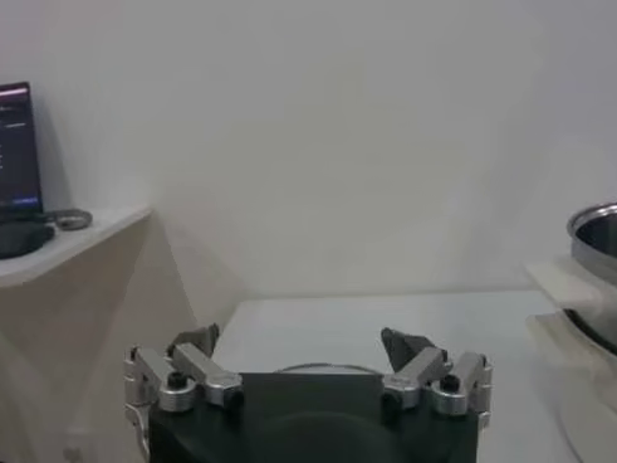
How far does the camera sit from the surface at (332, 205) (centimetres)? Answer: roughly 76.4 cm
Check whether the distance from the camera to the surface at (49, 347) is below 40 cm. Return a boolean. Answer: false
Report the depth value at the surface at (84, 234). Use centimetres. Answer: roughly 64.7 cm
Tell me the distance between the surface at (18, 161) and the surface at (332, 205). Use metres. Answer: roughly 0.622 m
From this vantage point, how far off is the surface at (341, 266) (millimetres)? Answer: roughly 791 mm
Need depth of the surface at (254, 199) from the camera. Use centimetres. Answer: roughly 78.1 cm
